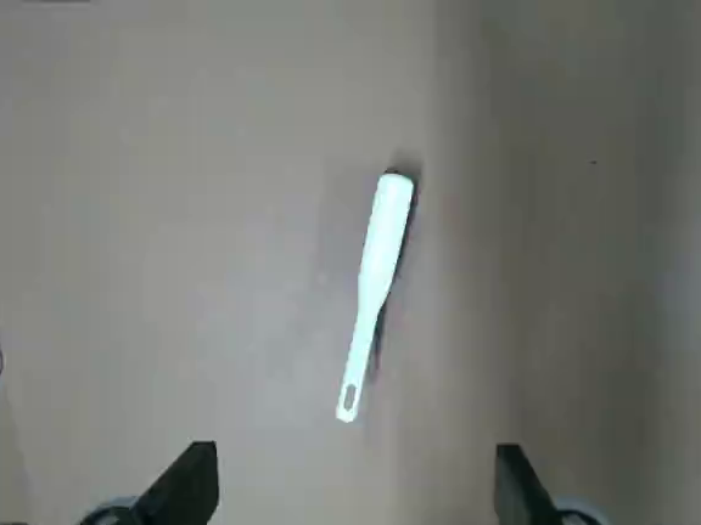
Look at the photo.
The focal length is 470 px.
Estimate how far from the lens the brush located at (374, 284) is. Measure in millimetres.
534
